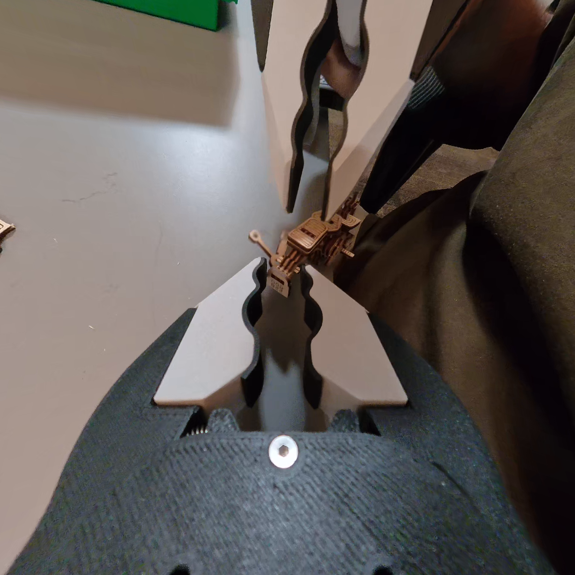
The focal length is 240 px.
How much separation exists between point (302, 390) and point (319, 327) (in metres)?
0.072

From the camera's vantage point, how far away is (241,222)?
0.586 feet

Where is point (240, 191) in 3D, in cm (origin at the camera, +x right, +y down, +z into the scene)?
(-3.6, -7.5, 18.8)

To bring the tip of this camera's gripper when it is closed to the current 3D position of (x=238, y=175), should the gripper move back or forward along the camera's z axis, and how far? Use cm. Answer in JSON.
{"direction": "forward", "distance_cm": 4.0}

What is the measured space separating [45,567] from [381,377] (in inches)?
2.97

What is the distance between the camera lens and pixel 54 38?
7.50 inches

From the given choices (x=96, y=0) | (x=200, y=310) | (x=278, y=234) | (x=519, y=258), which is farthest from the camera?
(x=96, y=0)

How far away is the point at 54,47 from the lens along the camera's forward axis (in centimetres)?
18.8

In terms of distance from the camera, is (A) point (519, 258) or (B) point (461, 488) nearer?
(B) point (461, 488)

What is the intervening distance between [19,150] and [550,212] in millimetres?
301

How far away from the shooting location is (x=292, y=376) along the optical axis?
5.94 inches

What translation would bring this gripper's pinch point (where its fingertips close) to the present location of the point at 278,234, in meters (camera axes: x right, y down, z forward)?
(-0.007, -0.026, 0.031)

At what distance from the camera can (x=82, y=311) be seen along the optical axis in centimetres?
13.4

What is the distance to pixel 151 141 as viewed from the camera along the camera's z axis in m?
0.182

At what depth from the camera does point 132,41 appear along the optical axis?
21.1 centimetres

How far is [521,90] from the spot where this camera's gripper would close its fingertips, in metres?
0.255

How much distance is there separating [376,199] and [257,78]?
0.215m

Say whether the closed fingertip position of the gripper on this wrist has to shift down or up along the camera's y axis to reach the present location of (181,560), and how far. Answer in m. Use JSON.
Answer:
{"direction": "down", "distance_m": 0.057}

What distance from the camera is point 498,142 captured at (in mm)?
243

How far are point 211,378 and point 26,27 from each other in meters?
0.314

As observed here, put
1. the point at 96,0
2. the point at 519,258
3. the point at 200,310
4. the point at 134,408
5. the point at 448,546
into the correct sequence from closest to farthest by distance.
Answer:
the point at 448,546, the point at 134,408, the point at 200,310, the point at 519,258, the point at 96,0

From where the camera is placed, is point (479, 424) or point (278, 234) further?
point (278, 234)

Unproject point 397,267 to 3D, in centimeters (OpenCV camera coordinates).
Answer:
(8.7, -1.6, 18.9)

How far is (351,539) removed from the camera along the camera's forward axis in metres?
0.040

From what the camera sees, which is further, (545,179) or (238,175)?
(238,175)

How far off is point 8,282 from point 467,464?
20.8cm

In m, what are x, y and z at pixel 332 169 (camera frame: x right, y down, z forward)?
(0.021, -0.054, 0.111)
